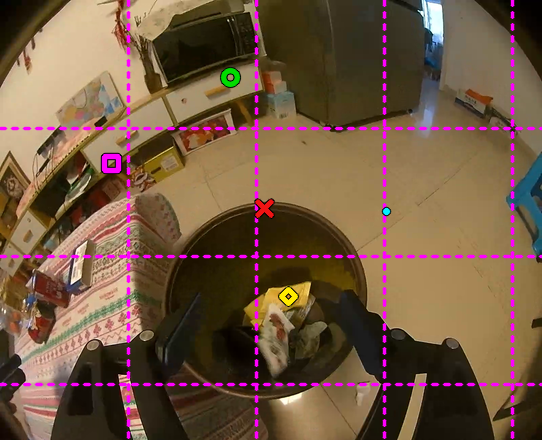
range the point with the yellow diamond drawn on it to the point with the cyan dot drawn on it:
42.8 centimetres
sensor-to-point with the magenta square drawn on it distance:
75.7 centimetres
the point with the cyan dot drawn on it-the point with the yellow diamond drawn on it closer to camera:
The point with the yellow diamond drawn on it
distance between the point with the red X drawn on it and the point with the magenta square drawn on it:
96.3 centimetres
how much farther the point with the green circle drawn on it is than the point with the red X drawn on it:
45.6 centimetres
